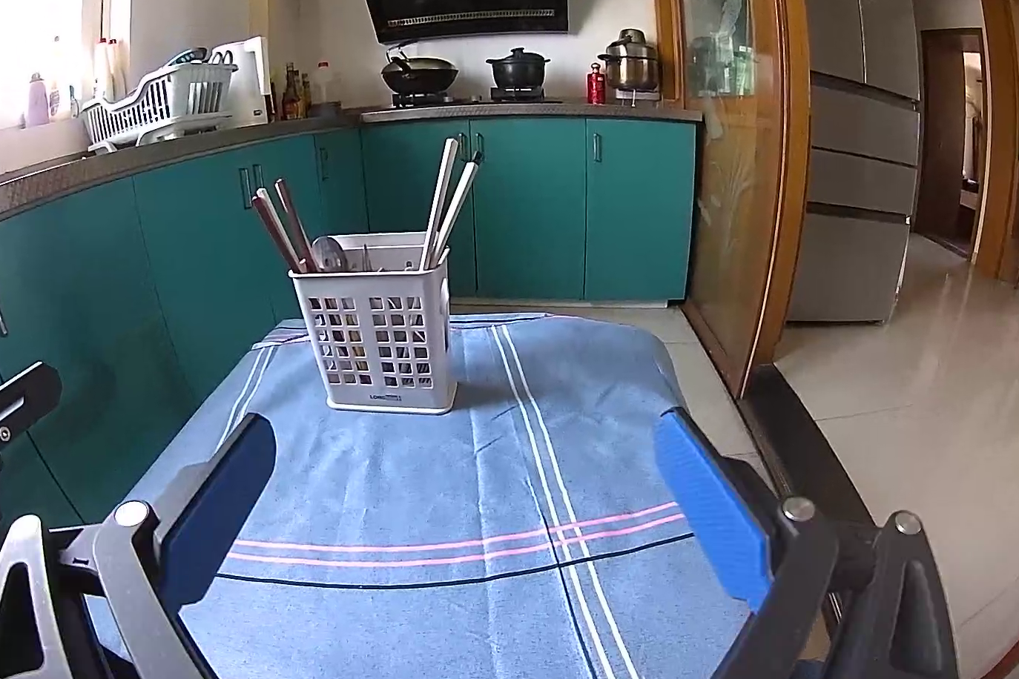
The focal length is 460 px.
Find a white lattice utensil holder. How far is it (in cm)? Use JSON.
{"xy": [377, 328], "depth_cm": 41.6}
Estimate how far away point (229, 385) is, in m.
0.50
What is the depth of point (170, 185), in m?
0.73
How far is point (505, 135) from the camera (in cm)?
157.9
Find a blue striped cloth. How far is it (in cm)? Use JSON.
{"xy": [418, 582], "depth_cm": 26.8}
